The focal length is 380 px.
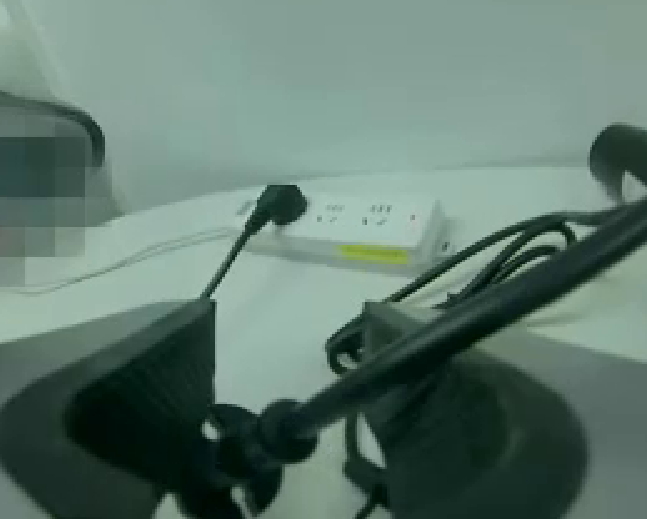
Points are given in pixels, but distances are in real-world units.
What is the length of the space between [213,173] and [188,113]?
8.3cm

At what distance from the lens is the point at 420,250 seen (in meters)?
0.259

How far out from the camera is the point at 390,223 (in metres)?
0.274

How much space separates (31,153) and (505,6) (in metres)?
0.259

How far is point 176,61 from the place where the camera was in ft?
1.081

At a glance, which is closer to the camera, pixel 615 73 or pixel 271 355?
pixel 615 73

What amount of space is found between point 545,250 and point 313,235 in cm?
16.5

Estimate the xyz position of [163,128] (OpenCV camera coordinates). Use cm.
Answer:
(-19.6, -15.0, 41.4)

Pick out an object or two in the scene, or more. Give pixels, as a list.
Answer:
- stiff cord (535, 285)

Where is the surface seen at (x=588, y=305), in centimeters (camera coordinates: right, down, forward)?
(15.8, 3.8, 21.6)

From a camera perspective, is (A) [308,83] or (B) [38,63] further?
(B) [38,63]

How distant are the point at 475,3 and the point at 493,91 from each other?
0.065 metres

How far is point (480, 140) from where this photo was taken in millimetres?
275

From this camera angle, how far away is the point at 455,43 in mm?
223

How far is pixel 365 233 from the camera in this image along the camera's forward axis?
0.919ft

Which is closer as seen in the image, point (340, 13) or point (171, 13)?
point (340, 13)

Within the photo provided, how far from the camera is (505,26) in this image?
20.0 cm

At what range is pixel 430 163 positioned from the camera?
0.310 m
